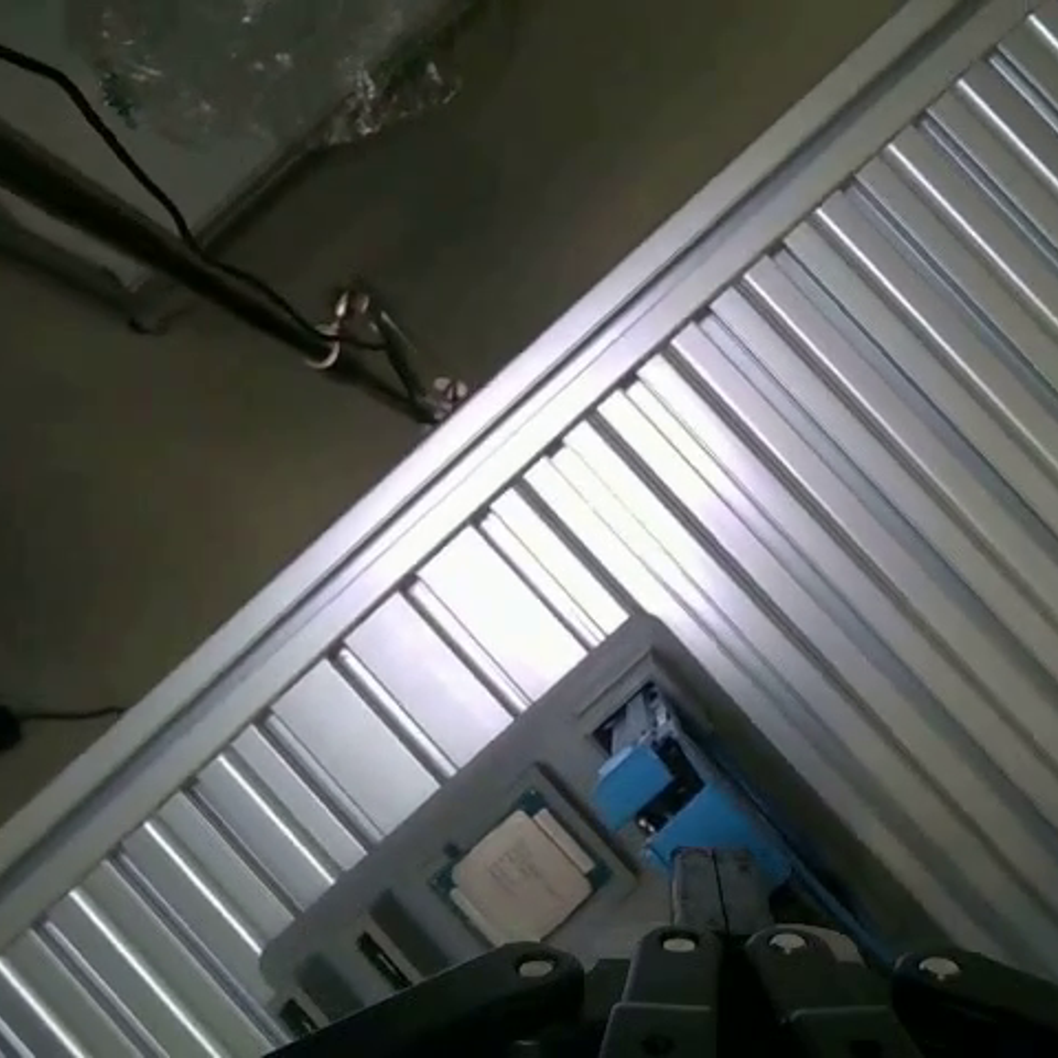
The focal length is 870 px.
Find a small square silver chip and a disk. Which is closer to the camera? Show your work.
Small square silver chip: at (521, 862), depth ~ 31.6 cm
Disk: at (651, 785), depth ~ 17.8 cm
Compare the depths: 17.8 < 31.6
Closer: disk
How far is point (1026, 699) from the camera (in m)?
0.339
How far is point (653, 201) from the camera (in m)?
1.172
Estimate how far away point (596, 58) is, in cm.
118.9
